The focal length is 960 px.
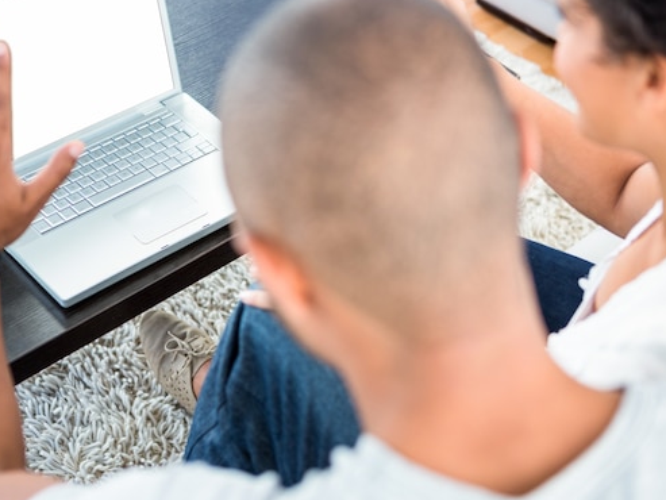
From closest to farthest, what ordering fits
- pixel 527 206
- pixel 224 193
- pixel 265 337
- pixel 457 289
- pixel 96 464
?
pixel 457 289
pixel 265 337
pixel 224 193
pixel 96 464
pixel 527 206

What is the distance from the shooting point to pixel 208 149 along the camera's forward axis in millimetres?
1388

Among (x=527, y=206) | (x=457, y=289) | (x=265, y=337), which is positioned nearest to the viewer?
(x=457, y=289)

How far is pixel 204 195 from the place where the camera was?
132 cm

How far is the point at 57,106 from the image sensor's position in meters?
1.34

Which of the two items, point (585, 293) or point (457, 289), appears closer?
point (457, 289)

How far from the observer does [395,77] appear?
23.9 inches

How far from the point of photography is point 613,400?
688mm

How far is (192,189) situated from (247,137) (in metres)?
0.72

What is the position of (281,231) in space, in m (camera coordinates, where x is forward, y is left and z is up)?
(0.63, 0.03, 0.01)

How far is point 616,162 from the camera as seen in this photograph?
1245 millimetres

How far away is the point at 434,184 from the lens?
0.61 meters

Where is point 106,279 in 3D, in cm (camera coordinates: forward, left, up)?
(120, 29, -4)

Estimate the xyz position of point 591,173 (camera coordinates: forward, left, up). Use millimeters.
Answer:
(1253, -336, 99)

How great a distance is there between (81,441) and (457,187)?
3.87 ft

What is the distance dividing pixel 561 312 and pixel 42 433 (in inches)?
36.4

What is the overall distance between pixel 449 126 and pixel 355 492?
0.25m

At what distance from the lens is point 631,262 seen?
1067 mm

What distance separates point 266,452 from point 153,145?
502 mm

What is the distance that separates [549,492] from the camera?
2.07ft

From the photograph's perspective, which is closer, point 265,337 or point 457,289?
point 457,289

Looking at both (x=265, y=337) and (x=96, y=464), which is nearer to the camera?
(x=265, y=337)

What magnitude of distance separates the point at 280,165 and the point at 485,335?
0.58 feet
